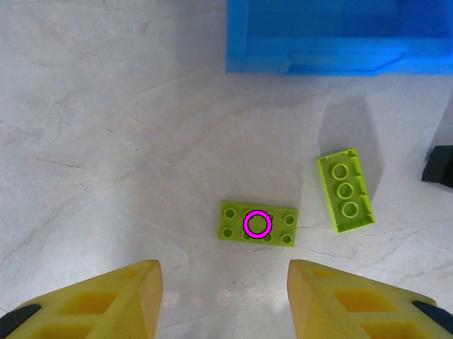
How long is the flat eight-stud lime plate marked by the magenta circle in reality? 6.3 cm
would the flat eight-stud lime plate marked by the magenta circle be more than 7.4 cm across no
